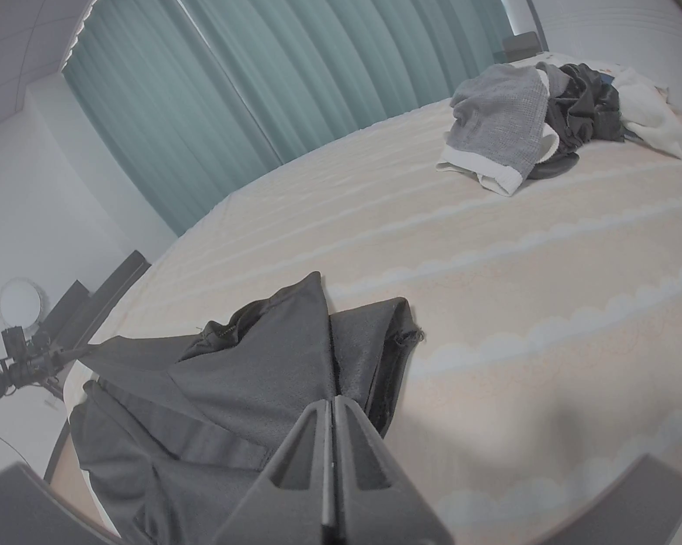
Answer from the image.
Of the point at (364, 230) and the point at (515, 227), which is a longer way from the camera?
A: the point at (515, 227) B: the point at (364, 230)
B
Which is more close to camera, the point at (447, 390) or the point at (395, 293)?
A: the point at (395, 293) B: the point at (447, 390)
B
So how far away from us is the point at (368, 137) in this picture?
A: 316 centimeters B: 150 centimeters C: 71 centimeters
C
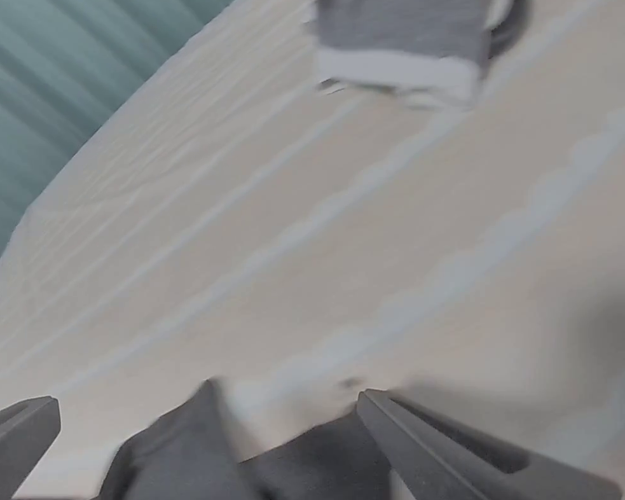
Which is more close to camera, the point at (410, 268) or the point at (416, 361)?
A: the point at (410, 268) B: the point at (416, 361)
B
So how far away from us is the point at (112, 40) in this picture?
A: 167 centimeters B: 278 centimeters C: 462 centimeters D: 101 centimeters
D
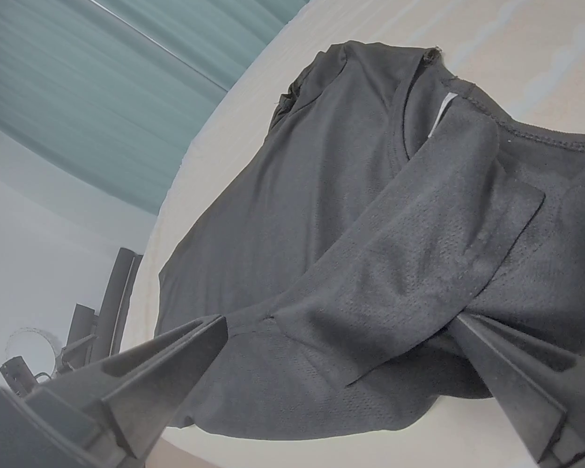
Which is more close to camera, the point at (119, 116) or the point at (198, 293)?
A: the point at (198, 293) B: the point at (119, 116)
A
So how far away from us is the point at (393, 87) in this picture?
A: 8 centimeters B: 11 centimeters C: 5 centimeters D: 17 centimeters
D
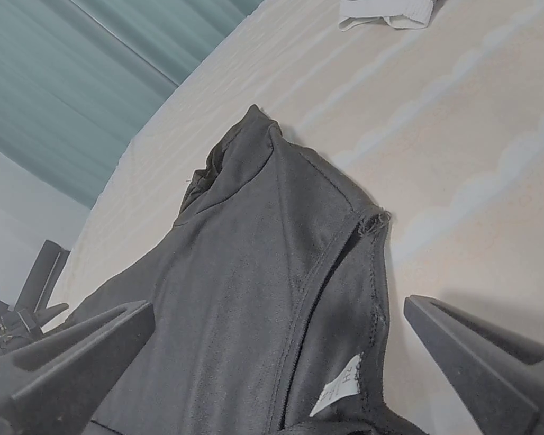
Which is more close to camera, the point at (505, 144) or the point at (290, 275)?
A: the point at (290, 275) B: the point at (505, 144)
B
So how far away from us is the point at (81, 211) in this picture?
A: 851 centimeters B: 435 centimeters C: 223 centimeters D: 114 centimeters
C
